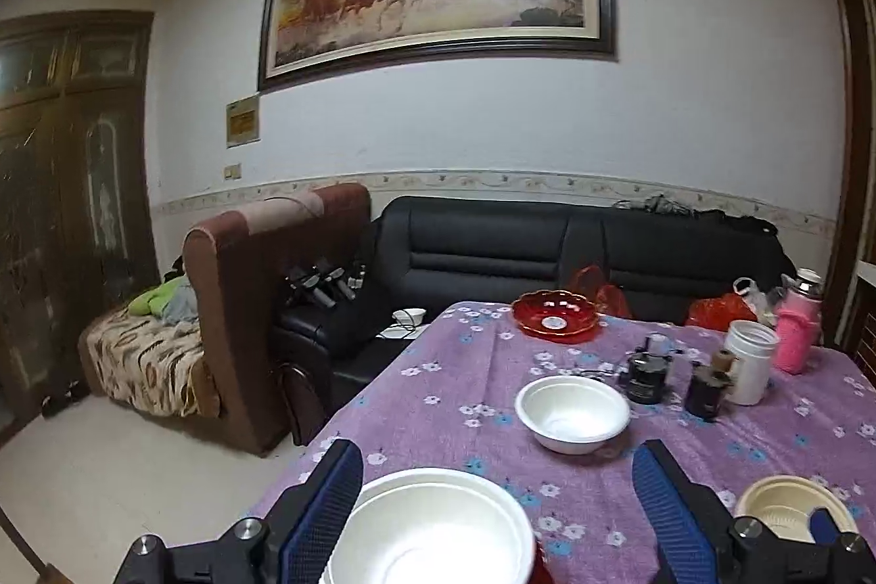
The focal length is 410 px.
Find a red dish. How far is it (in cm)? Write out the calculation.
Pixel: (556, 316)
Edges: (512, 309), (597, 321)
Size in pixels = √((597 - 512)² + (321 - 309)²) = 86 px
Physical size ≈ 16.0 cm
Depth = focal length × physical size / size in pixels = 410 × 16.0 / 86 = 76.3 cm
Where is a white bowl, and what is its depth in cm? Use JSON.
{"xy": [435, 550], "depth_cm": 27.6}
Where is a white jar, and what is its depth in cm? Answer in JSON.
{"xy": [753, 343], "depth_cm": 48.7}
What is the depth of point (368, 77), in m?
1.619
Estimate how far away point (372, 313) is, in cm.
149.3
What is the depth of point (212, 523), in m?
1.030
